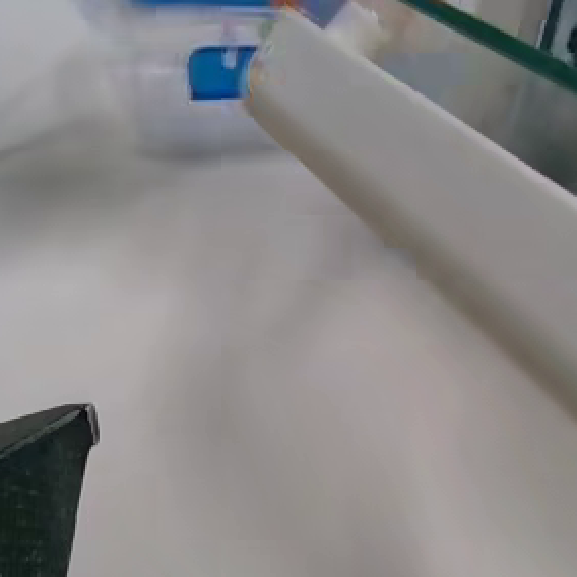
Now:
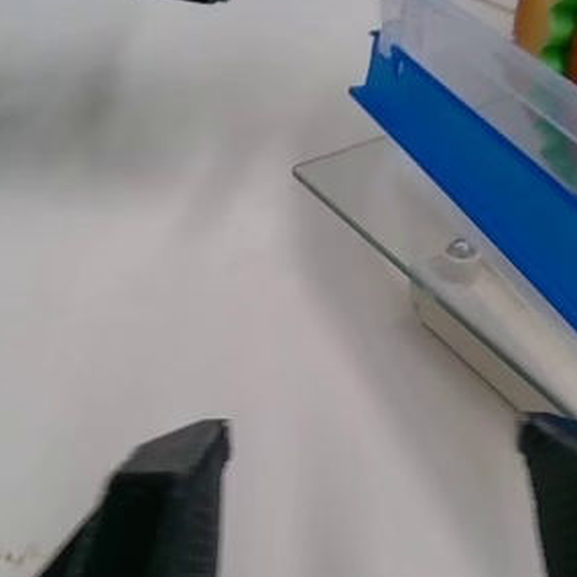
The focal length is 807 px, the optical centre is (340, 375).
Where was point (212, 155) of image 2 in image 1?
[70, 220]
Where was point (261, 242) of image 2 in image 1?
[79, 325]
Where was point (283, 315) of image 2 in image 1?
hidden
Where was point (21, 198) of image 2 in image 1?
out of view
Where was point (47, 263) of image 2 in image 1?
out of view
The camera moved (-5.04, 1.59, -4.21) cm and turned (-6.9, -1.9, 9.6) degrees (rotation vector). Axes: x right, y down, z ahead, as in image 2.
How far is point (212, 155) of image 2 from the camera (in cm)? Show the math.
In image 1: (70, 220)
Lens distortion: small
With the camera's turn undone = (70, 220) rotated by (6.9, 1.9, -9.6) degrees = (62, 166)
Shift in x = 62 - 212 = -150 px
Pixels from centre = 62 - 340 = -278 px
Depth = (focal length · move right - pixels from centre · move ahead) / shift = (807 · (-5.04) - (-278) · (-4.21)) / (-150) = (-4067.28 - 1170.38) / (-150) = -5237.66 / (-150) = 34.9 cm
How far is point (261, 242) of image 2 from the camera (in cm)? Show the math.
In image 1: (79, 325)
Lens distortion: small
With the camera's turn undone = (79, 325) rotated by (6.9, 1.9, -9.6) degrees = (93, 270)
Shift in x = 93 - 261 = -168 px
Pixels from centre = 93 - 340 = -247 px
Depth = (focal length · move right - pixels from centre · move ahead) / shift = (807 · (-5.04) - (-247) · (-4.21)) / (-168) = (-4067.28 - 1039.87) / (-168) = -5107.15 / (-168) = 30.4 cm
